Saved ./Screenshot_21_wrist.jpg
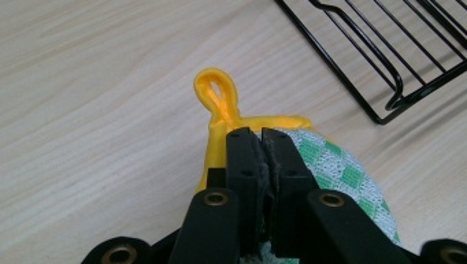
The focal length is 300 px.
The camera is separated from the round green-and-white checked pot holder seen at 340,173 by 11.9 cm.
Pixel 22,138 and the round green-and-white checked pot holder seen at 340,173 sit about 19.3 cm from each other.
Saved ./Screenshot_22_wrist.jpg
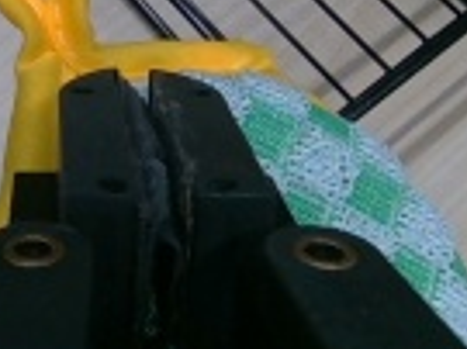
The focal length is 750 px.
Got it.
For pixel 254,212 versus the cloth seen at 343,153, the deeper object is the cloth seen at 343,153.
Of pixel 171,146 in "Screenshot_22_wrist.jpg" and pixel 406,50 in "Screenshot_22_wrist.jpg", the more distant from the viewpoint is pixel 406,50 in "Screenshot_22_wrist.jpg".
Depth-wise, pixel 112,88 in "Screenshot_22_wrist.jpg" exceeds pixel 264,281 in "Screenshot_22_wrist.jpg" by 3.3 cm.
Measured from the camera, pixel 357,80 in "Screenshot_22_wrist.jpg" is 29.2 cm away.
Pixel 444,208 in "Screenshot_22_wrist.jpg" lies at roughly 28.3 cm from the camera.
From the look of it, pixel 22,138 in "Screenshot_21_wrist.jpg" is 18.9 cm from the camera.
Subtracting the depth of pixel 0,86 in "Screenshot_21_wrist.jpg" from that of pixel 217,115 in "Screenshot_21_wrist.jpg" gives -5.9 cm.
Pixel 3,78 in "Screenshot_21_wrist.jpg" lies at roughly 20.4 cm from the camera.
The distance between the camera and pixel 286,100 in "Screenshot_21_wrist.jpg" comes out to 20.9 cm.
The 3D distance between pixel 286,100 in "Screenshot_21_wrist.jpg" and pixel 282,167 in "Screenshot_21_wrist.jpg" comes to 12.9 cm.
